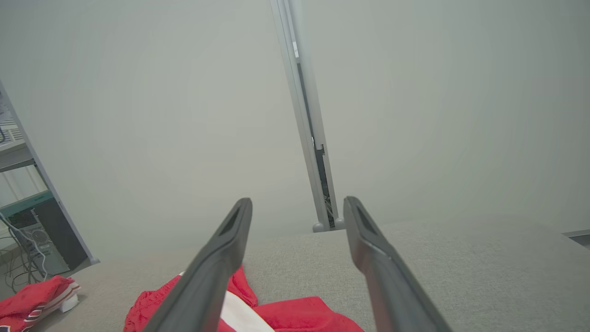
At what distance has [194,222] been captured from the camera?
0.801 metres

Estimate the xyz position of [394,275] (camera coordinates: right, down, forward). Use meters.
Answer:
(0.029, 0.027, 0.067)

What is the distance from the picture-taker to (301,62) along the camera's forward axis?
61.5 centimetres

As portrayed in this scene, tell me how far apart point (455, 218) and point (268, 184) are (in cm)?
49.7

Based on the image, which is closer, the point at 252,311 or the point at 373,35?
the point at 252,311

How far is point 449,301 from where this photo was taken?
0.249 meters

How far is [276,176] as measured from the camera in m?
0.718

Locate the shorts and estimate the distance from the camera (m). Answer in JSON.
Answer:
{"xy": [299, 318], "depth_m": 0.235}

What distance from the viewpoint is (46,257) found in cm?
130.0

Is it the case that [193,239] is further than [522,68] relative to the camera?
Yes

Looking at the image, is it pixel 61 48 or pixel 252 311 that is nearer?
pixel 252 311

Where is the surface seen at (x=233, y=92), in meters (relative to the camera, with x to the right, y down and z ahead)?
(-0.176, -0.265, 0.649)

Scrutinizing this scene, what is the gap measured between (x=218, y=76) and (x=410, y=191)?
662 millimetres

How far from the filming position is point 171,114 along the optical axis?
2.245ft

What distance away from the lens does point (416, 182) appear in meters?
0.682

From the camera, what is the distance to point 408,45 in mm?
566

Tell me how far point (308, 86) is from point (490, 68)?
46.7cm

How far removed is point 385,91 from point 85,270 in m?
0.885
